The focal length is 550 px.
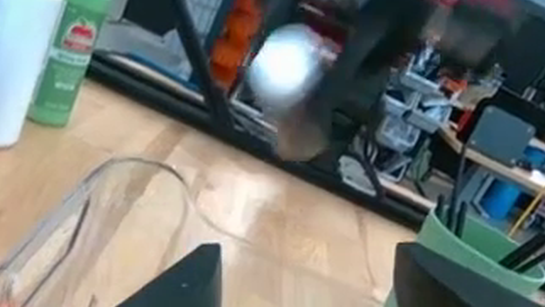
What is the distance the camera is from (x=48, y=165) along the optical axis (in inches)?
17.76

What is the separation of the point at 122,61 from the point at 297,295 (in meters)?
0.441

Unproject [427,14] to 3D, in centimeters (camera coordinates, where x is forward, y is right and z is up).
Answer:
(28.7, 7.9, 7.1)

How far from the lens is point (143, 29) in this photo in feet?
11.499

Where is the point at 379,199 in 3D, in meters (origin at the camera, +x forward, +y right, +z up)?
(0.709, 0.137, -0.059)

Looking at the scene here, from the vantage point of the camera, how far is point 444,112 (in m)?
2.112

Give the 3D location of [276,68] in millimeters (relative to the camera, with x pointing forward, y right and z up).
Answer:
(289, 2, 44)

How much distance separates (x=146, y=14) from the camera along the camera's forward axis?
3.485 metres

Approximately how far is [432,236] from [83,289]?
226 millimetres

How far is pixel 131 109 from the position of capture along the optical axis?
2.142 ft

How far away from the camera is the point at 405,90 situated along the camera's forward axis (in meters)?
2.119

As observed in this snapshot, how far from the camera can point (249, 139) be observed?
69.5 centimetres

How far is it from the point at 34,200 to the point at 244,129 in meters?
0.339

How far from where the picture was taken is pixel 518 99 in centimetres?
206.9

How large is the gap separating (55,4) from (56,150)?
0.133 m

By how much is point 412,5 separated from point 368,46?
0.030m

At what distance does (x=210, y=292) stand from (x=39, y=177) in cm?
38.5

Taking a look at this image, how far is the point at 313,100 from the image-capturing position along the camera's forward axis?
29.3 cm
